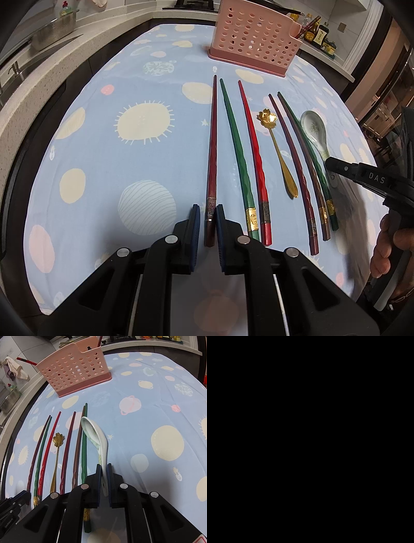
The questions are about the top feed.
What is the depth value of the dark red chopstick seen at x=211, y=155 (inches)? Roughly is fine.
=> Around 6 inches
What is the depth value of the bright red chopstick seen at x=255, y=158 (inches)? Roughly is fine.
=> Around 6 inches
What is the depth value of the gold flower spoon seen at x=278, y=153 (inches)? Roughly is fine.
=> Around 7 inches
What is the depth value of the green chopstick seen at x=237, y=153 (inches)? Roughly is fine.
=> Around 6 inches
